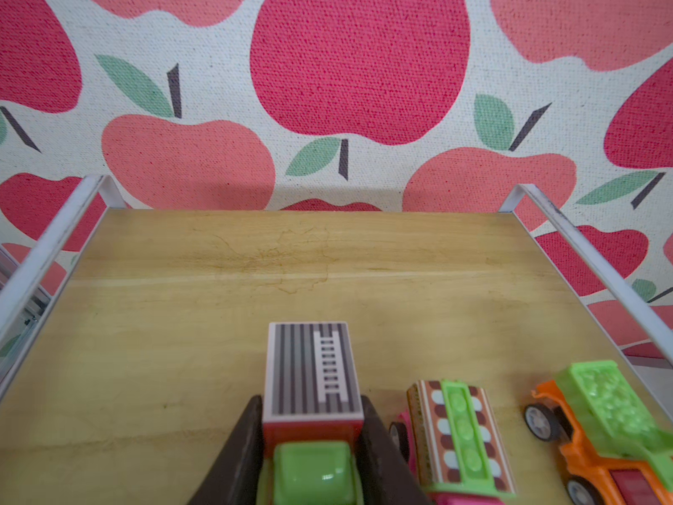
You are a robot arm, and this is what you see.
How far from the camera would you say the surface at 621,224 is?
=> Estimated at 15.2 in.
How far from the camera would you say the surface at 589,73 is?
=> Estimated at 10.3 in.
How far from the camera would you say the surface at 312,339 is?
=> Estimated at 3.6 in.
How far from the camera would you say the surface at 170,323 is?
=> Estimated at 5.2 in.
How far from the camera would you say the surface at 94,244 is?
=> Estimated at 6.0 in.
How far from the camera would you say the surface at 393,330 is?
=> Estimated at 5.9 in.
